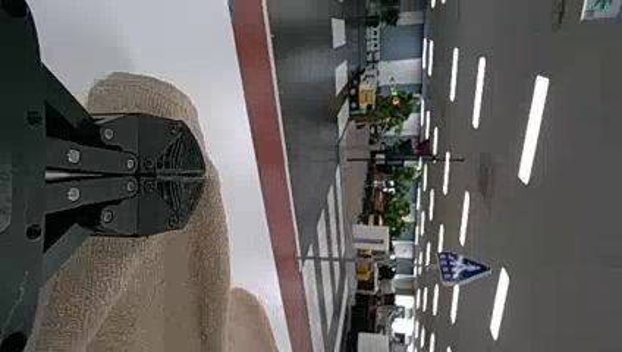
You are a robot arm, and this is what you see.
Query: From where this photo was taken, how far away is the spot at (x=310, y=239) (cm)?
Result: 443.5 centimetres
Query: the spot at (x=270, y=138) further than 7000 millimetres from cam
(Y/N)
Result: N
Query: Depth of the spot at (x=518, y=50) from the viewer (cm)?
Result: 412.1 centimetres
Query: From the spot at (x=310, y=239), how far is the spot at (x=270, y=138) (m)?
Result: 1.915 metres
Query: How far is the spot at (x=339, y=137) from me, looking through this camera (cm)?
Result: 701.8 centimetres
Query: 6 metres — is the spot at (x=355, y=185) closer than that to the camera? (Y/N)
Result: N
